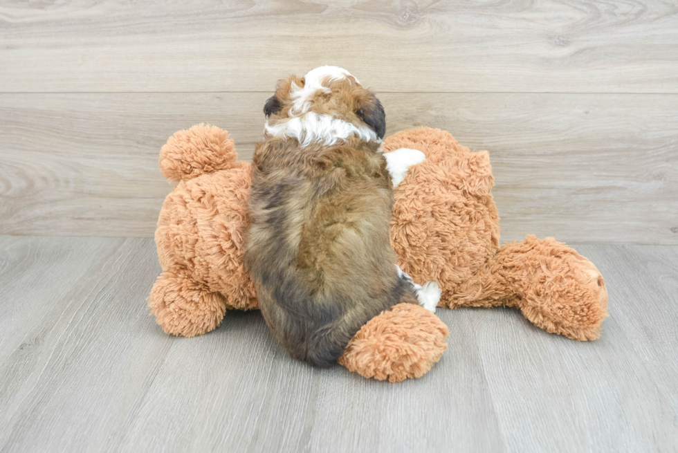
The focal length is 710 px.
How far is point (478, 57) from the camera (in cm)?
71.6
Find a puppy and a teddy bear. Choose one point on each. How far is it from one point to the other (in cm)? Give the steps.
Puppy: at (326, 216), depth ≈ 57.5 cm
Teddy bear: at (418, 241), depth ≈ 63.0 cm
Offset in the image plane ≈ 8.4 cm
Depth offset = 63.0 − 57.5 = 5.5 cm
Total distance = √(offset in the image plane² + depth offset²) = √(8.4² + 5.5²) = 10.0 cm
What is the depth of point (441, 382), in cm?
57.7
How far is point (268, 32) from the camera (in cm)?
71.6
